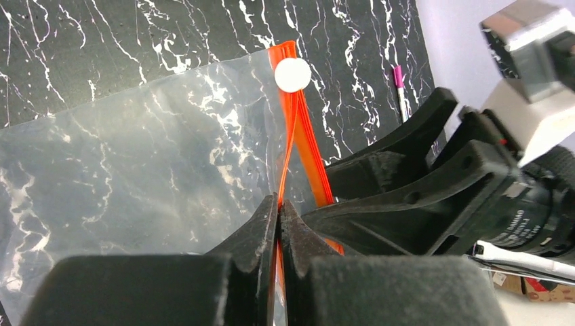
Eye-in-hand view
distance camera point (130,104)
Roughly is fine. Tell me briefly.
About 30 cm.
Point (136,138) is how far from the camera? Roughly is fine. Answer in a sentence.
The camera is 31 cm from point (136,138).
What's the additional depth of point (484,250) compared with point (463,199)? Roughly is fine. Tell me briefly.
Estimated 28 cm.
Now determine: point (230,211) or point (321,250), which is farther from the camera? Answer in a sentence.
My answer is point (230,211).
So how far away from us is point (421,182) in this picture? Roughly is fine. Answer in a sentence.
It's 16 cm away.
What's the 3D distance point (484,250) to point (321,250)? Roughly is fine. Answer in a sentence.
The distance is about 46 cm.
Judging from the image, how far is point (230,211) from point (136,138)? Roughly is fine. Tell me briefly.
Straight line: 14 cm.
